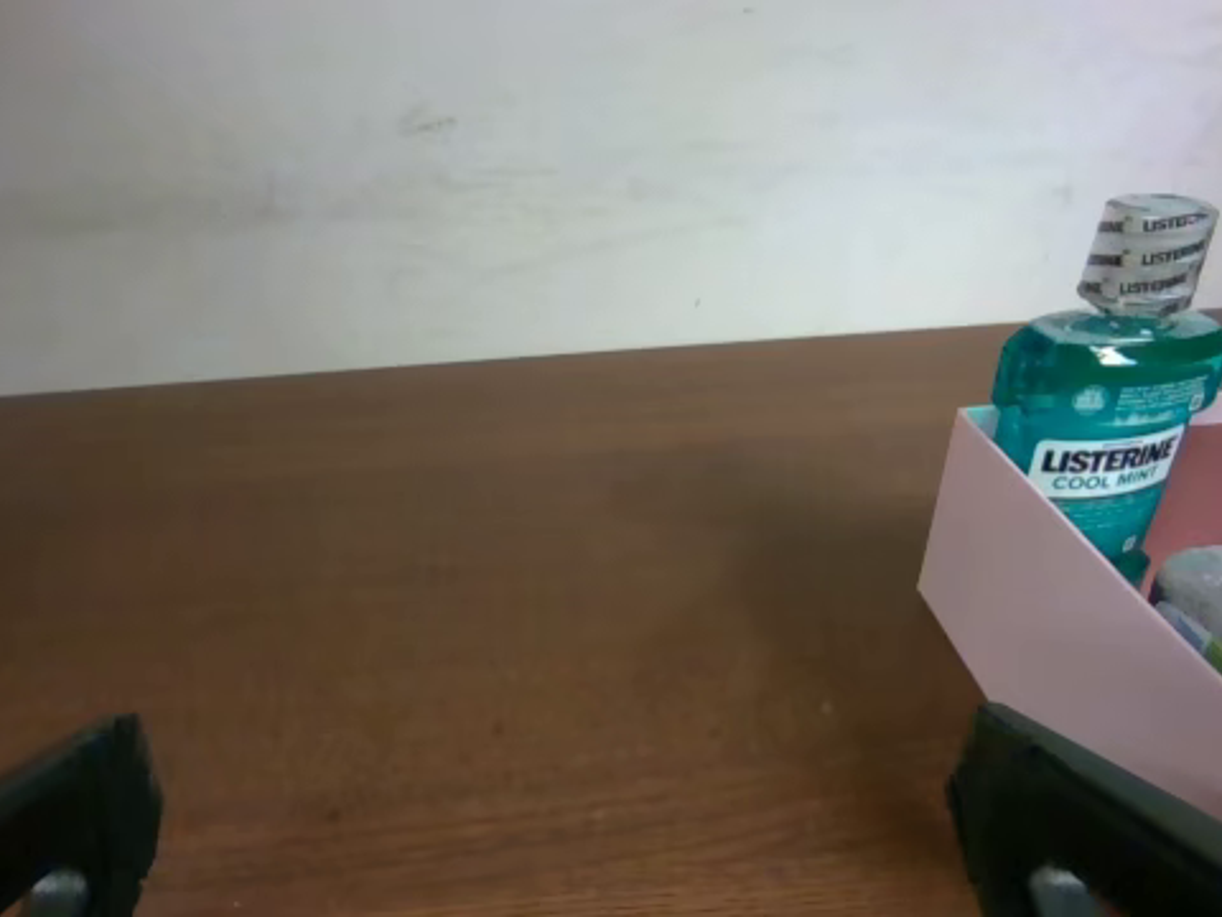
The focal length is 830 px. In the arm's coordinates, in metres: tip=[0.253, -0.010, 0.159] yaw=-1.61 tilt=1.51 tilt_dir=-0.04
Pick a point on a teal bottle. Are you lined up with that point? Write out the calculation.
Teal bottle: pixel (1111, 370)
Spot straight below the gripper: below the picture
Offset right in the picture ≈ 0.186 m
Offset up in the picture ≈ 0.190 m
Picture right, in the arm's axes = (cos(yaw), sin(yaw)) = (cos(-1.61), sin(-1.61)) = (-0.039, -0.999)
Picture up, in the arm's axes = (-sin(yaw), cos(yaw)) = (0.999, -0.039)
Move = offset right × picture right + offset up × picture up = 0.186 × (-0.039, -0.999) + 0.190 × (0.999, -0.039) = (0.183, -0.193) m
New position = tip + move = (0.253, -0.010) + (0.183, -0.193) = (0.436, -0.203) m
Length of the move = √(0.183² + (-0.193)²) = 0.266 m
Lined up (within 0.02 m)? 0.266 ≥ 0.02, so no
